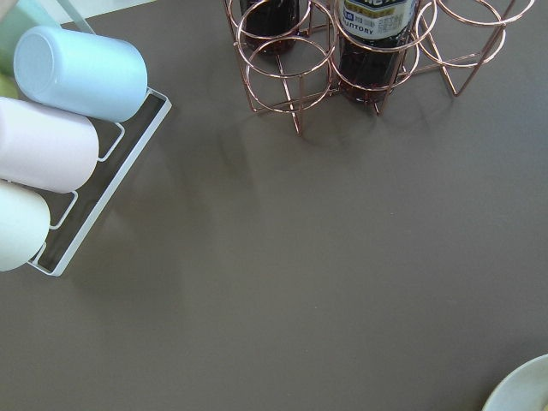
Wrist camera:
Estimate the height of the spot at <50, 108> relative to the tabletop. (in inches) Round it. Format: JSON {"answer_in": 5}
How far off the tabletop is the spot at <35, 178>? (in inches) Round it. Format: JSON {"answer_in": 4}
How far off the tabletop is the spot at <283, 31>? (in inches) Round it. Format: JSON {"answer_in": 2}
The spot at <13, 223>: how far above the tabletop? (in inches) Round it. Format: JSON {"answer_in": 4}
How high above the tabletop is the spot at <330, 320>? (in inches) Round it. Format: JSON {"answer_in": 0}
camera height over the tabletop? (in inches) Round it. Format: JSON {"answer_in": 16}
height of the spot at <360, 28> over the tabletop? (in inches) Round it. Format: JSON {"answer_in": 5}
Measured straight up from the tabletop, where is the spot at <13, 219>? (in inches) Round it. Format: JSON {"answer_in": 4}
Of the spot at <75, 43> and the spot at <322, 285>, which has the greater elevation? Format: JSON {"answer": "spot at <75, 43>"}
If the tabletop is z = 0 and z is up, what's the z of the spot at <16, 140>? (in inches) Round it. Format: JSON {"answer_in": 6}
